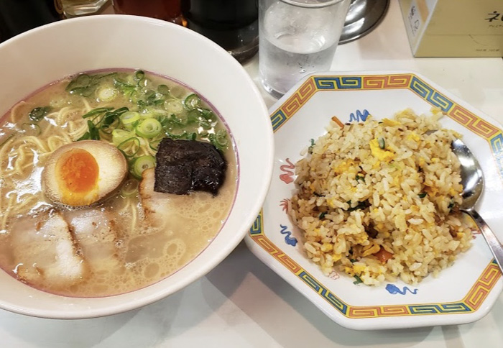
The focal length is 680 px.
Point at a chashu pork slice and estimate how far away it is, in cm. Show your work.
Position in the image: (47, 251)
Edge pixels: (20, 218), (72, 284)
Apparent size = sqrt((72 - 20)**2 + (284 - 218)**2) = 84 px
Real size ~ 5.1 cm
Depth = focal length * real size / apparent size = 680 * 5.1 / 84 = 41.3 cm
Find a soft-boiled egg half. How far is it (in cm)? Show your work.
Position in the image: (83, 172)
Edge pixels: (42, 185), (126, 160)
Apparent size = sqrt((126 - 42)**2 + (185 - 160)**2) = 88 px
Real size ~ 5.7 cm
Depth = focal length * real size / apparent size = 680 * 5.7 / 88 = 44.0 cm
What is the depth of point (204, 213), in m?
0.432
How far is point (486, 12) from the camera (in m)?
0.581
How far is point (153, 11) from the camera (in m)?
0.576
